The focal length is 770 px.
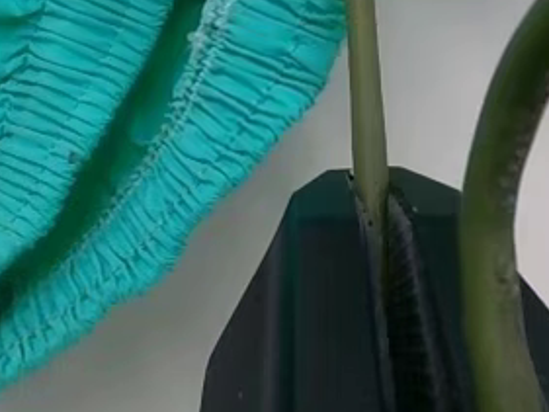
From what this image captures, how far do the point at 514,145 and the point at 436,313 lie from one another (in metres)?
0.018

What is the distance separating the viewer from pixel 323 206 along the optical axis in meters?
0.080

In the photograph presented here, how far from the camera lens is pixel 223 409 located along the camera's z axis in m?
0.066

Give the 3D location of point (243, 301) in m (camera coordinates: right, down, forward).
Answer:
(-0.003, 0.009, 0.075)

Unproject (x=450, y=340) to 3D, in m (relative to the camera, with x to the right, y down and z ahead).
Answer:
(0.015, 0.011, 0.065)

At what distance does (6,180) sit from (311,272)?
67 millimetres

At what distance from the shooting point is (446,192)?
0.264 feet

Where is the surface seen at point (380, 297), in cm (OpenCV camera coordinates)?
(1.0, 0.8, 7.2)

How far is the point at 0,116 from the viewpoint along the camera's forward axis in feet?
0.388

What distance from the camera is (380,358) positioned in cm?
6.6

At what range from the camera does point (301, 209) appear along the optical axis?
0.260ft

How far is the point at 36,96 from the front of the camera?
118 millimetres

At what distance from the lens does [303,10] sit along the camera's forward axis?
4.10 inches

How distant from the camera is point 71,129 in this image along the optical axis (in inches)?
4.70

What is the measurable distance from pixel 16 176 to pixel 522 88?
87 mm
